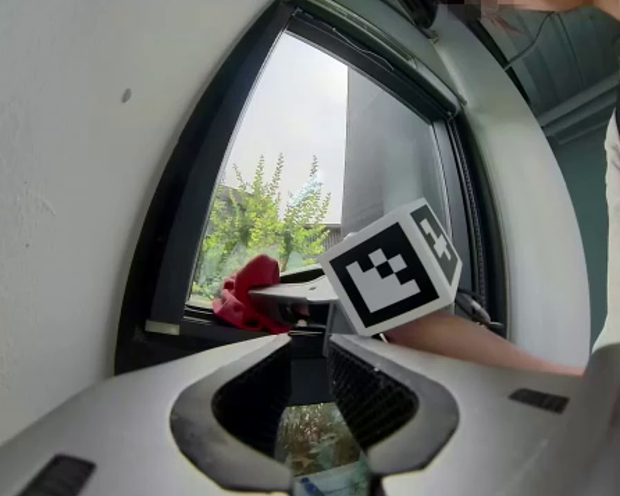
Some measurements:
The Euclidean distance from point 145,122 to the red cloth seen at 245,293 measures eighteen centimetres.
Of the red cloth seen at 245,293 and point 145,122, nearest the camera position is point 145,122.
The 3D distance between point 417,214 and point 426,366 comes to nine centimetres.
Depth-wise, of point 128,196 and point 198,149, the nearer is point 128,196.
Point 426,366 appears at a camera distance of seven centimetres.
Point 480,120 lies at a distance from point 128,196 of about ninety-seven centimetres.
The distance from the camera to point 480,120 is fifty-six centimetres.
